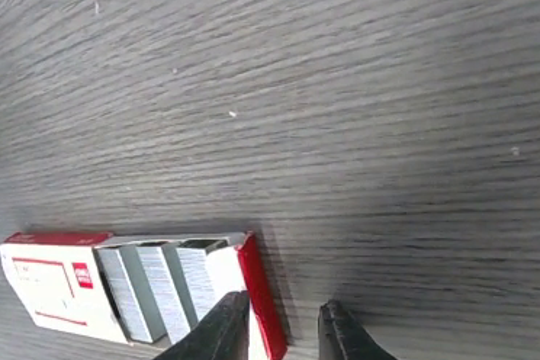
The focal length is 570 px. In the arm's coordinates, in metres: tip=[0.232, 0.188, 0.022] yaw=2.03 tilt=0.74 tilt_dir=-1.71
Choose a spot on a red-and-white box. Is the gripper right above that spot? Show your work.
Red-and-white box: pixel (50, 267)
Where the gripper would land: (301, 293)
Error right in the image ≈ -0.104 m
Error up in the image ≈ -0.022 m (measured parallel to the ground, though from here the point appears above the landing spot)
Image right, in the arm's axes = (cos(yaw), sin(yaw)) = (cos(2.03), sin(2.03)) = (-0.443, 0.896)
Image up, in the arm's axes = (-sin(yaw), cos(yaw)) = (-0.896, -0.443)
Move = error right * image right + error up * image up = -0.104 * (-0.443, 0.896) + (-0.022) * (-0.896, -0.443) = (0.066, -0.083) m
New position = tip + move = (0.232, 0.188) + (0.066, -0.083) = (0.298, 0.105) m
Distance to move = sqrt(0.066^2 + (-0.083)^2) = 0.106 m
Lined up (within 0.02 m)? 0.106 >= 0.02, so no
